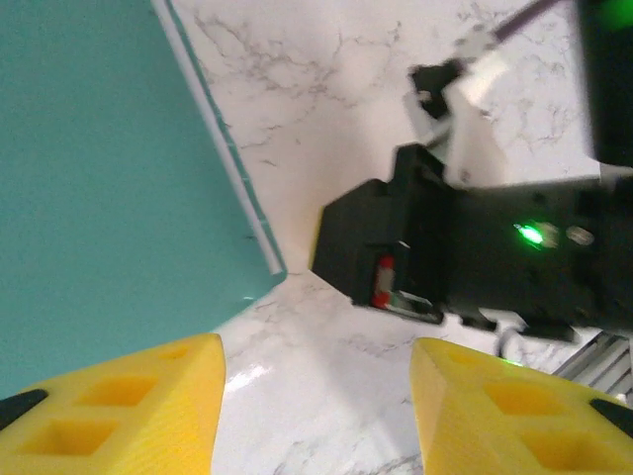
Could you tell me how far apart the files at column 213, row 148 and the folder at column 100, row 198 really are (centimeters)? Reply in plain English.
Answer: The distance of the files at column 213, row 148 from the folder at column 100, row 198 is about 6.2cm.
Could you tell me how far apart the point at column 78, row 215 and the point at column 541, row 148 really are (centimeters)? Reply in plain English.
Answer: The distance of the point at column 78, row 215 from the point at column 541, row 148 is about 39.1cm.
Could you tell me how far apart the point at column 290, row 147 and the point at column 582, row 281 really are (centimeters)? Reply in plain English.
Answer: The distance of the point at column 290, row 147 from the point at column 582, row 281 is about 16.7cm.
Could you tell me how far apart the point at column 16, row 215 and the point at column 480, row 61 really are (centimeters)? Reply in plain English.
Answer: The distance of the point at column 16, row 215 from the point at column 480, row 61 is about 22.7cm.
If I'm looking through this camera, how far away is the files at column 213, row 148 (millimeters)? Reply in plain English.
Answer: Seen from the camera, the files at column 213, row 148 lies at a depth of 212mm.
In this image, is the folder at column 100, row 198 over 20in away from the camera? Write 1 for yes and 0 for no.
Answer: 0
